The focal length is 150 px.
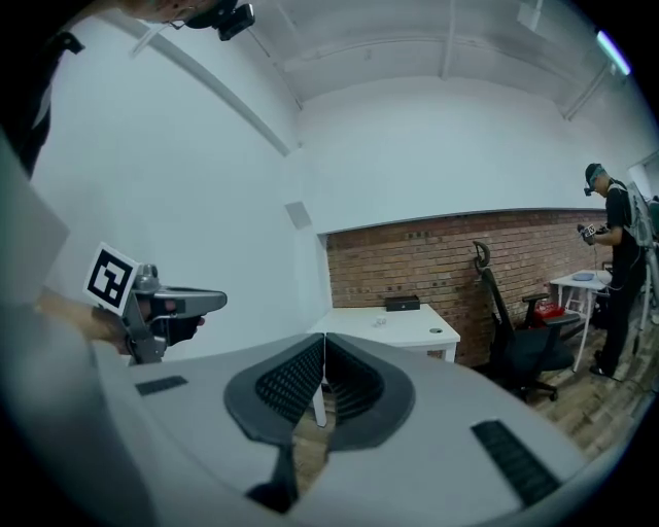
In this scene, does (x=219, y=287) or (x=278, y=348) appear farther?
(x=219, y=287)

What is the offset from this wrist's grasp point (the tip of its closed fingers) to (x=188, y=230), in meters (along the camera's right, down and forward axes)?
(-0.546, -0.175, 0.384)

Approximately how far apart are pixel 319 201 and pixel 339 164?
375 millimetres

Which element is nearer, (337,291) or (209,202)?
(209,202)

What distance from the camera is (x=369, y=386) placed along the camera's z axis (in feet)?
0.204

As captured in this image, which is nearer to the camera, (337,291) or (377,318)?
(377,318)

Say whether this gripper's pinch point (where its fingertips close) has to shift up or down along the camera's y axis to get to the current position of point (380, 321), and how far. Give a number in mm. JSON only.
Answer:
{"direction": "down", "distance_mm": 284}

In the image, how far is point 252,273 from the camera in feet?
2.619

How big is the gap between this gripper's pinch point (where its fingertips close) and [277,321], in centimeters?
93.5

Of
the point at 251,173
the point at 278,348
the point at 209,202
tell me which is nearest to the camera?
the point at 278,348

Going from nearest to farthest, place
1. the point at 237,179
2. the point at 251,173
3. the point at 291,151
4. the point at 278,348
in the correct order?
the point at 278,348 < the point at 237,179 < the point at 251,173 < the point at 291,151

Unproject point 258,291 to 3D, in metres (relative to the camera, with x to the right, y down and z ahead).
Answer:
(-0.388, 0.176, 0.822)

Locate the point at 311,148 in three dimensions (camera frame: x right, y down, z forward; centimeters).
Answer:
(-15.9, -107.8, 130.2)

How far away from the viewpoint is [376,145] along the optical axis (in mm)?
1116

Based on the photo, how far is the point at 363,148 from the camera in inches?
45.21

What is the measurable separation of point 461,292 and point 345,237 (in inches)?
42.79

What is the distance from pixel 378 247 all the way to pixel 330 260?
1.444ft

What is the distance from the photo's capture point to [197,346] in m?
0.448

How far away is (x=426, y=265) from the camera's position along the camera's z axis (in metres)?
1.119

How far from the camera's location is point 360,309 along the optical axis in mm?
1238

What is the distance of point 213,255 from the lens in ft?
1.945

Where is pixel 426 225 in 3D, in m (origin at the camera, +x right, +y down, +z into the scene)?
(0.803, -0.282, 1.124)

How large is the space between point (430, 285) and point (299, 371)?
132.8cm

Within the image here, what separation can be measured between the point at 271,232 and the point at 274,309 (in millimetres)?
497

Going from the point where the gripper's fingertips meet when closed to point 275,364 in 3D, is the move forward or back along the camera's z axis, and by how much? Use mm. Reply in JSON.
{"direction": "back", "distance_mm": 42}

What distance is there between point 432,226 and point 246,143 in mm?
1484

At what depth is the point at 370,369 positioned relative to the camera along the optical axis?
6.5 centimetres
